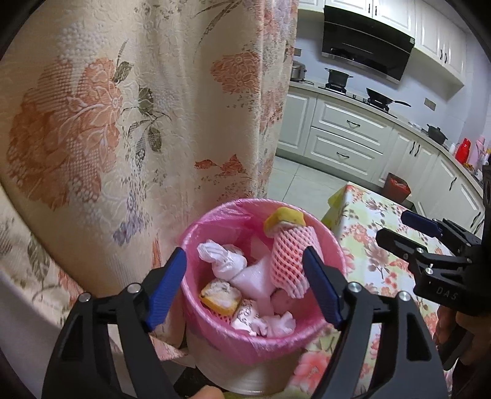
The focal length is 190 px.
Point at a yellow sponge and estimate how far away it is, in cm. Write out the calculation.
Position in the image: (288, 215)
Endpoints: (264, 222), (303, 214)
Span in pixels = √((303 − 264)² + (222 − 214)²) = 40 px
True span ≈ 6.7 cm
Distance = focal length × true span / span in pixels = 190 × 6.7 / 40 = 31.8 cm
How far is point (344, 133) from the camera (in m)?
1.431
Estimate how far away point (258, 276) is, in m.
0.285
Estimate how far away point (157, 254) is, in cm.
20.8
